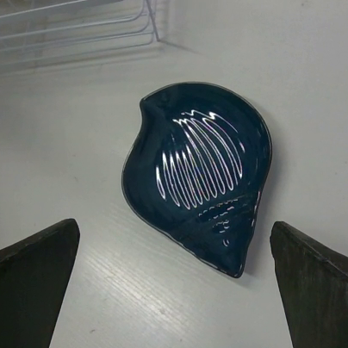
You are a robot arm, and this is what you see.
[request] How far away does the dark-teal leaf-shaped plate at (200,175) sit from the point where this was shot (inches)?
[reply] 13.4 inches
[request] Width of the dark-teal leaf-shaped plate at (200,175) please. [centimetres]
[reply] 14.6 centimetres
